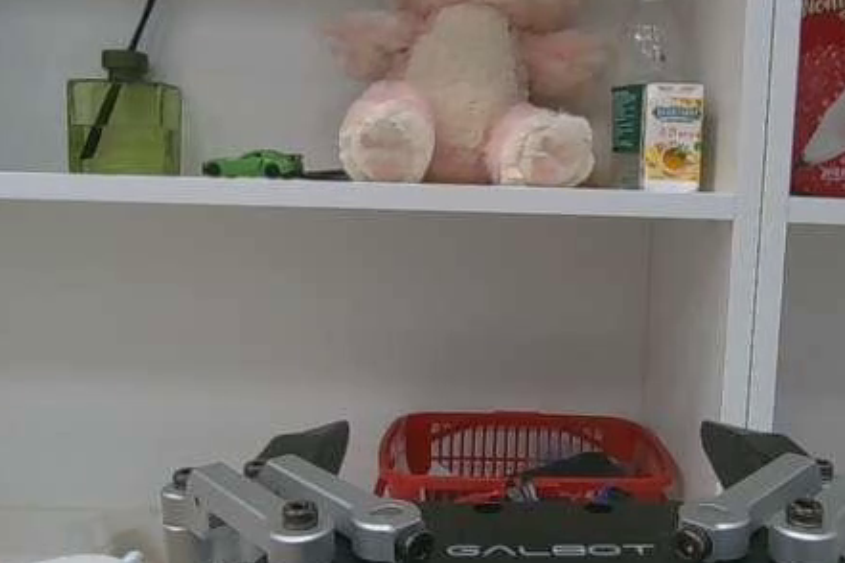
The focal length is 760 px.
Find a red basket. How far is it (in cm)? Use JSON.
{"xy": [529, 456], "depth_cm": 76.5}
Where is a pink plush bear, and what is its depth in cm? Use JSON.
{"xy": [460, 31], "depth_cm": 63.0}
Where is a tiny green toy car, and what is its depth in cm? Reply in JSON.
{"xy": [255, 163], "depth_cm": 60.9}
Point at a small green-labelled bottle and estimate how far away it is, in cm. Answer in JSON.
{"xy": [654, 79], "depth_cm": 59.7}
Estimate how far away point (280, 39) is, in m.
0.73
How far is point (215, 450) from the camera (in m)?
0.78
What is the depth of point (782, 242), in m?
0.52
